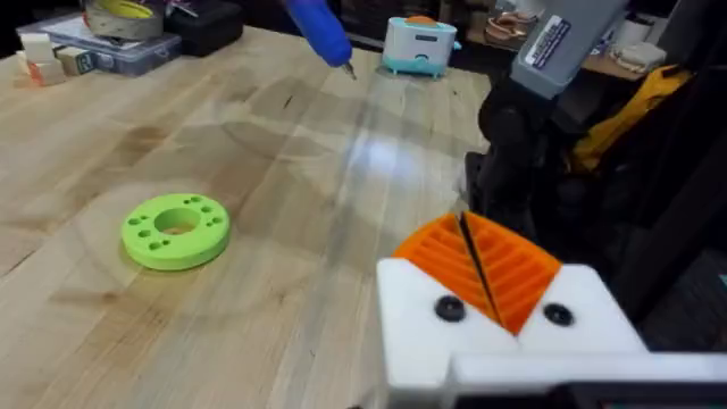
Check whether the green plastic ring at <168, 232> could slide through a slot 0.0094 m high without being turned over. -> No.
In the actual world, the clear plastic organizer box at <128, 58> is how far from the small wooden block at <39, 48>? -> About 0.104 m.
